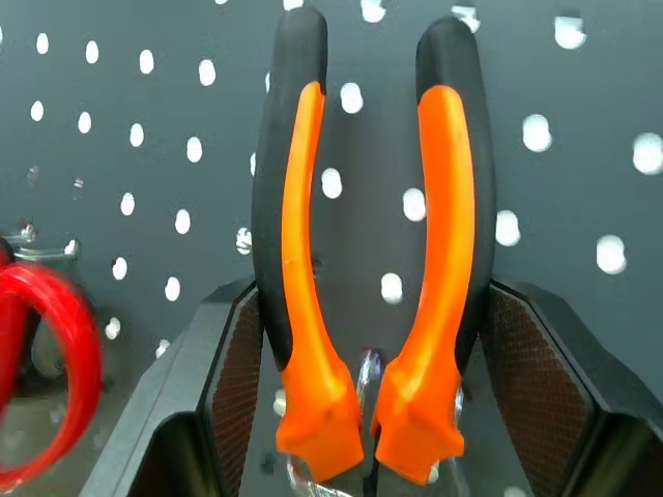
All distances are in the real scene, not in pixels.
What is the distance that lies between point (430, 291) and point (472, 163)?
27 mm

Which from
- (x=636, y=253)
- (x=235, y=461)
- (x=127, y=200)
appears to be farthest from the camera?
(x=127, y=200)

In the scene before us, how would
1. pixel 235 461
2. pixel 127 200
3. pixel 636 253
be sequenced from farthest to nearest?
pixel 127 200 > pixel 636 253 > pixel 235 461

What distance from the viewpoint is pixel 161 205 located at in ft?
0.45

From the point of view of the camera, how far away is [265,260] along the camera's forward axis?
0.274 feet

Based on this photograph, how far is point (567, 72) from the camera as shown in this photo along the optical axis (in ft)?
0.32

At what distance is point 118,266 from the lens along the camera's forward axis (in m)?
0.14

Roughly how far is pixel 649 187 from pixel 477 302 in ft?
0.17

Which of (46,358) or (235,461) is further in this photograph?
(46,358)

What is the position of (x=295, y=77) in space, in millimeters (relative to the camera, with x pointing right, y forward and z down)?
(-7, 87, -37)

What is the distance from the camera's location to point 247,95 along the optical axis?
12.5cm

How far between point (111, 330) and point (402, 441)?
0.11 metres

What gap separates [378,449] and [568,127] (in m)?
0.09

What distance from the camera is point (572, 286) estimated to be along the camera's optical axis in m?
0.10

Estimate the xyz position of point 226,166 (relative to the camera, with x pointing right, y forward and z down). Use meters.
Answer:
(-0.031, 0.127, -0.026)

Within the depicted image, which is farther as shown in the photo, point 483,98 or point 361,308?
point 361,308

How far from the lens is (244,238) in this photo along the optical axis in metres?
0.12

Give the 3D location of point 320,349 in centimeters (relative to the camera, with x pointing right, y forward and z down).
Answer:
(-0.1, 8.2, 2.0)

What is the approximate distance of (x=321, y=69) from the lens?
0.294 feet

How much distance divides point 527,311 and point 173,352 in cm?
6.3

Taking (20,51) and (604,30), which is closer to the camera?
(604,30)

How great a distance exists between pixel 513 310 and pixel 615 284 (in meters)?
0.04

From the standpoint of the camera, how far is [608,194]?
9.6 centimetres
